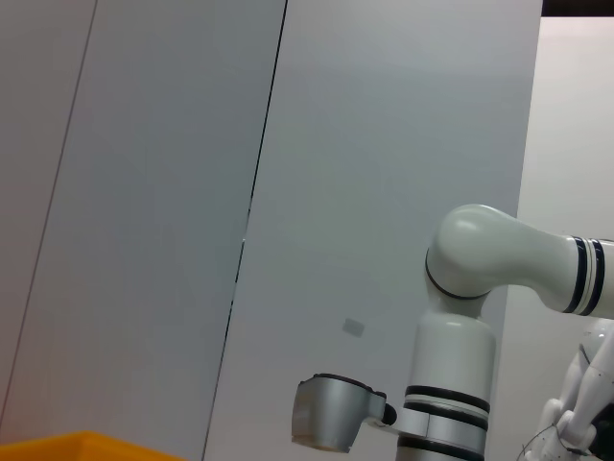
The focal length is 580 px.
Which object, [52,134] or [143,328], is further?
[143,328]

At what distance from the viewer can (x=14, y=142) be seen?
0.505 meters

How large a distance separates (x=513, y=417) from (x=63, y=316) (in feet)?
7.435

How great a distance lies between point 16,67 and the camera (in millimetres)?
498

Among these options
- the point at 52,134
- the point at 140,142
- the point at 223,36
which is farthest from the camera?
the point at 223,36

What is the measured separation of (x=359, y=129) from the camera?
0.890m

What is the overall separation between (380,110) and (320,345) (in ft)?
1.188

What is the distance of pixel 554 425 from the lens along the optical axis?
1987 millimetres

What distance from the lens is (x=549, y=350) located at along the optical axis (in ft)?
7.986

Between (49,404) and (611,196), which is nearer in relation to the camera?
(49,404)

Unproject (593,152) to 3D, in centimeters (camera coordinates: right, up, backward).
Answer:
(126.2, 35.1, -254.7)

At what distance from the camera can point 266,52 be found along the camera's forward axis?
36.13 inches

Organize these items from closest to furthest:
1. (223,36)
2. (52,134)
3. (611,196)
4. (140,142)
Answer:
(52,134) → (140,142) → (223,36) → (611,196)

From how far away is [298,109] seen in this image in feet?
3.024

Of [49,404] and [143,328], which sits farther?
[143,328]

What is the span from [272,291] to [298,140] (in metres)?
0.238

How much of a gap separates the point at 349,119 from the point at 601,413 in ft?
4.851

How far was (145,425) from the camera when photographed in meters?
0.727

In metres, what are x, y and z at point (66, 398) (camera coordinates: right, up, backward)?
(-0.236, -0.166, -0.595)

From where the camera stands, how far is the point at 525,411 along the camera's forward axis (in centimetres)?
242.1

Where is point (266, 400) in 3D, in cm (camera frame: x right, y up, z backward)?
(-5.1, -24.7, -86.4)

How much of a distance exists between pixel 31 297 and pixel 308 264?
1.399ft

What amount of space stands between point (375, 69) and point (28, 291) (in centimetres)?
59.5
